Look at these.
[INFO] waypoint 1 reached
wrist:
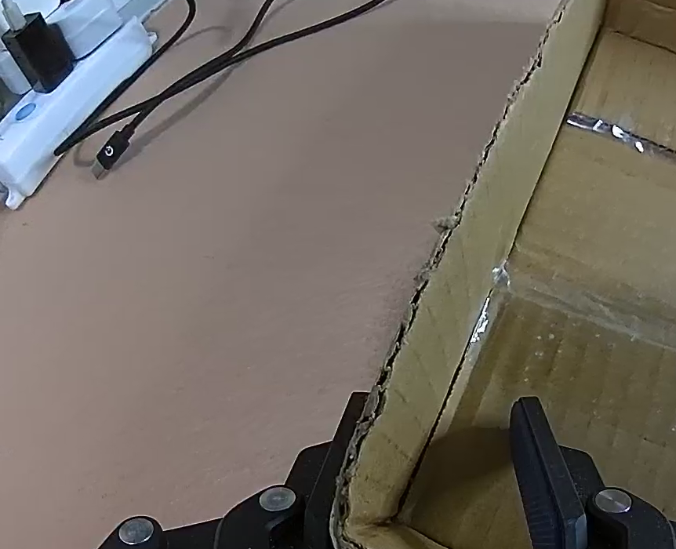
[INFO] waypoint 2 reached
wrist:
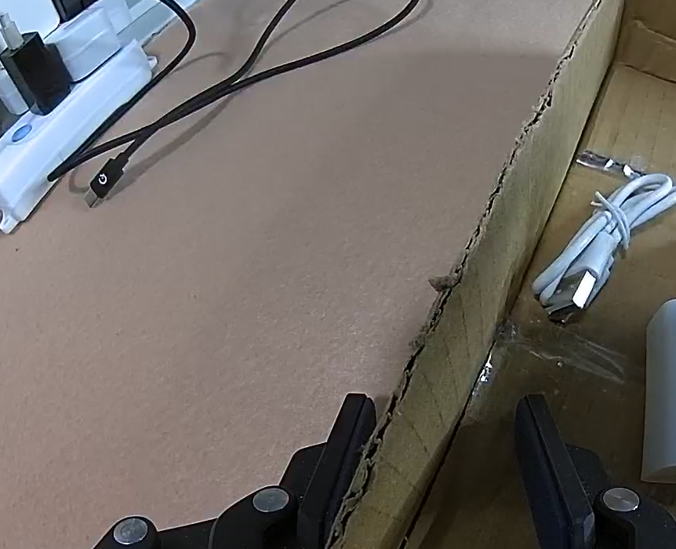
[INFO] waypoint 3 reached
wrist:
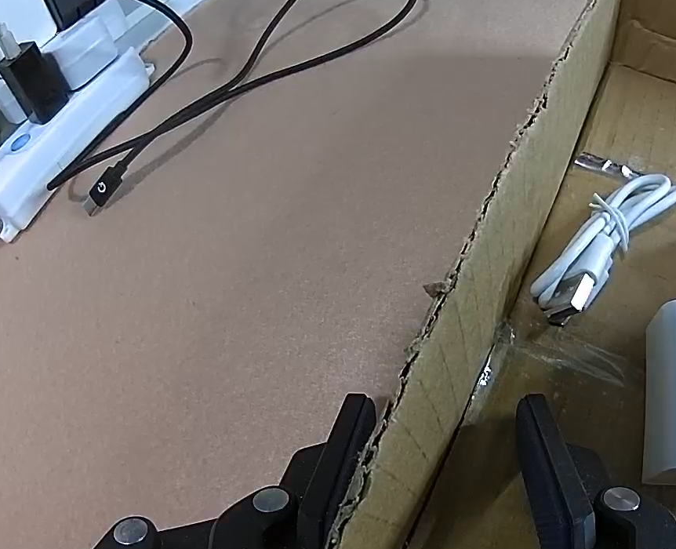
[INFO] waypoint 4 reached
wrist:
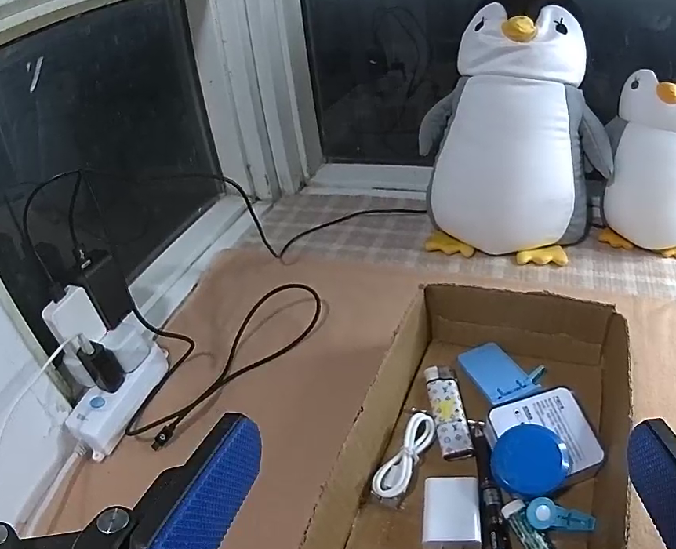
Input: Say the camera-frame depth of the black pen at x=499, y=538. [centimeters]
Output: I'd say 25.3 cm.
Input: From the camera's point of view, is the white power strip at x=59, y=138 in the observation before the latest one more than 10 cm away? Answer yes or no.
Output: yes
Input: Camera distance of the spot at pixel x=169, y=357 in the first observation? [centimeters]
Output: Its depth is about 16.2 cm.
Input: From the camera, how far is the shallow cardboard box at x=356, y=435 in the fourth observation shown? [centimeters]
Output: Close to 29.8 cm.
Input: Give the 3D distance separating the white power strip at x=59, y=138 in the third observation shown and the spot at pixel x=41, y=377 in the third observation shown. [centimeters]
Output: Approximately 12.6 cm.
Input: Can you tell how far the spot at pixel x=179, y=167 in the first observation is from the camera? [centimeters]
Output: The camera is 20.5 cm from the spot at pixel x=179, y=167 in the first observation.
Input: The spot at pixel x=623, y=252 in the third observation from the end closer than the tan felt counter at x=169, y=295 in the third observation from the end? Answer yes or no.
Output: yes
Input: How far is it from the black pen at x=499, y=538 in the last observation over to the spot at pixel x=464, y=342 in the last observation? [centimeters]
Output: Straight line: 18.9 cm.
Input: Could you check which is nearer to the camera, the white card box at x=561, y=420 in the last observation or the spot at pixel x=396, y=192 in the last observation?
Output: The white card box at x=561, y=420 in the last observation, by the look of it.
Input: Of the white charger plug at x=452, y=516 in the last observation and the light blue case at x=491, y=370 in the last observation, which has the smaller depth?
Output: That's the white charger plug.
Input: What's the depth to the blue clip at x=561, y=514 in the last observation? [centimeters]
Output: Depth: 24.9 cm.
